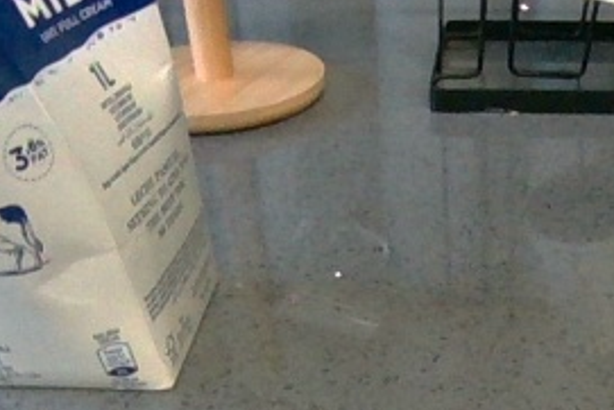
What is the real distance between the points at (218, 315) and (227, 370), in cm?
3.1
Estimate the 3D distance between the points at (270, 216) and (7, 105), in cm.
18.3
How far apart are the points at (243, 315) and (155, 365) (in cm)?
5.1
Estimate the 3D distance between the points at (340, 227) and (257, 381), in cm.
11.9
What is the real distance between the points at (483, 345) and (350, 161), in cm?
17.0
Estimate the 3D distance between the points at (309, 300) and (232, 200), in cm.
9.8
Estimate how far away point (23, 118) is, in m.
0.24
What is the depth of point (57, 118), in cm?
24.7
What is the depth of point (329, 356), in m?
0.32
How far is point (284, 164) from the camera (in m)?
0.46
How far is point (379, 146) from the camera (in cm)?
47.5
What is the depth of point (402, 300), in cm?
34.7
